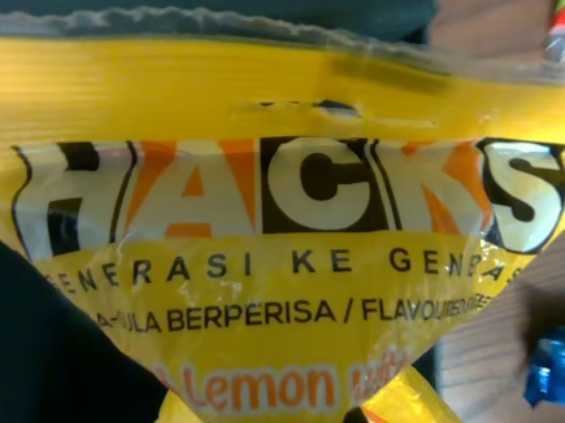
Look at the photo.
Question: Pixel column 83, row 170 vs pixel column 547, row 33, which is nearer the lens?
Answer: pixel column 83, row 170

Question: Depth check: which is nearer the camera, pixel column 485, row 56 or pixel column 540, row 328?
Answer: pixel column 485, row 56

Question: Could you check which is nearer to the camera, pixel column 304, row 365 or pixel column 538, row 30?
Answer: pixel column 304, row 365

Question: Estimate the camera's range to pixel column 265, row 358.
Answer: 6.8 centimeters

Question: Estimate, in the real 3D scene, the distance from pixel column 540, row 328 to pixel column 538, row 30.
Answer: 18.1 centimeters

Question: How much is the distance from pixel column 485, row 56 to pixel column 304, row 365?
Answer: 22.4 centimeters

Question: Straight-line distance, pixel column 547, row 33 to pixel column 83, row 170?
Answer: 25.2 centimeters

